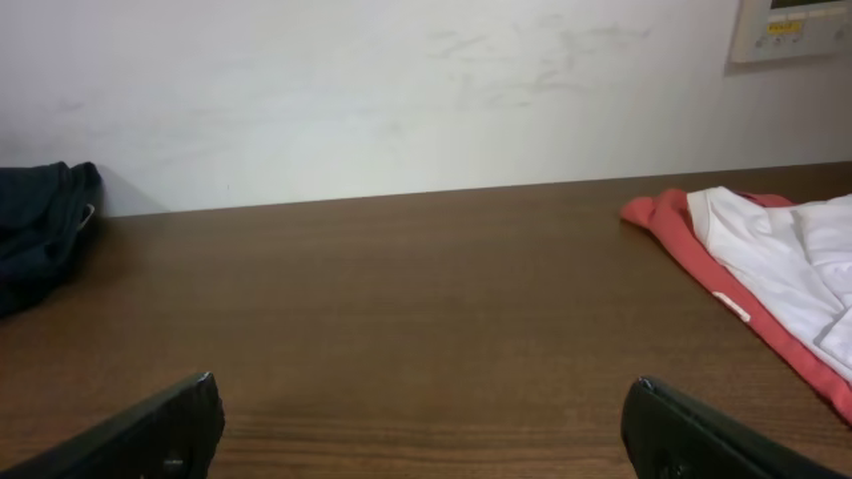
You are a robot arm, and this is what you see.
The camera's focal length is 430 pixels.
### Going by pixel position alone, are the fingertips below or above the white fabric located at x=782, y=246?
below

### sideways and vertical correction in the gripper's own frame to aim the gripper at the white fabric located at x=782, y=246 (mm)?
313 to the right; 91 down

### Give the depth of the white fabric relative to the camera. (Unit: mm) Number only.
374

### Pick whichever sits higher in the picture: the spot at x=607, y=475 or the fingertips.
the fingertips

